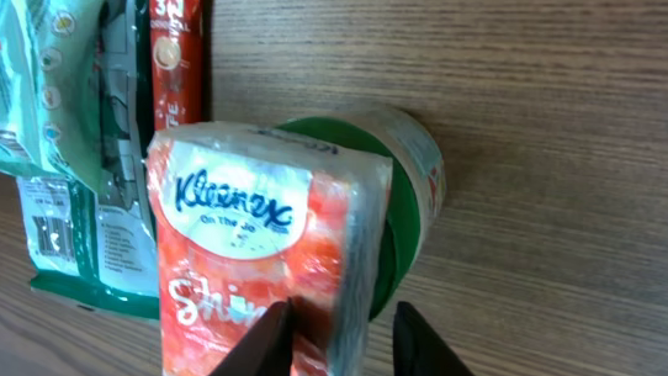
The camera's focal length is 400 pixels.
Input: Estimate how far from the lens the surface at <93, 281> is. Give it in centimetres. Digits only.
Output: 28.4
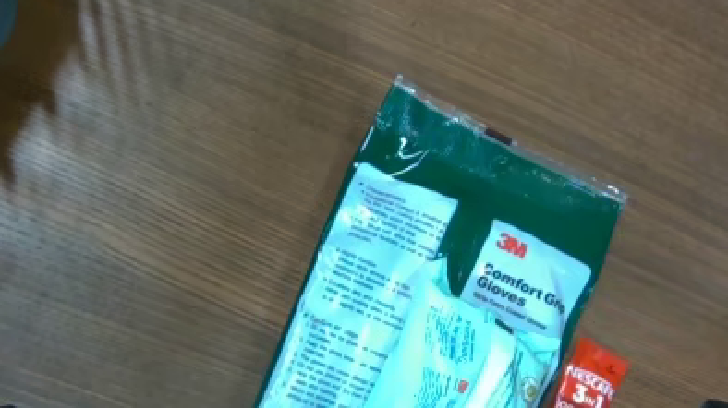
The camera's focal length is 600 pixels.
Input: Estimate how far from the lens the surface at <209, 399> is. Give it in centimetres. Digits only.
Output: 27.3
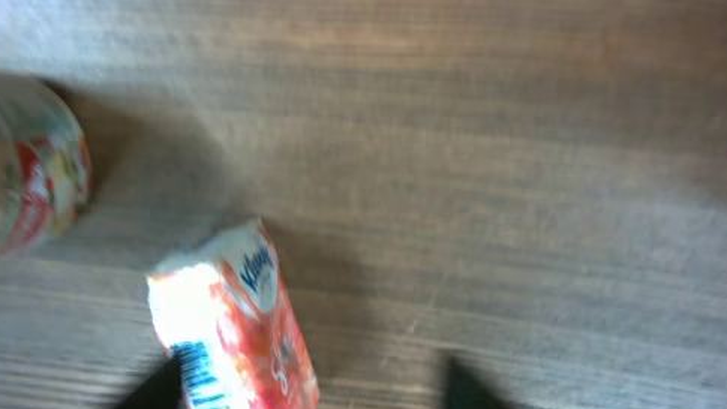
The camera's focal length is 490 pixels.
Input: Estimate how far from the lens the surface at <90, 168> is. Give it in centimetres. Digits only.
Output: 17.2
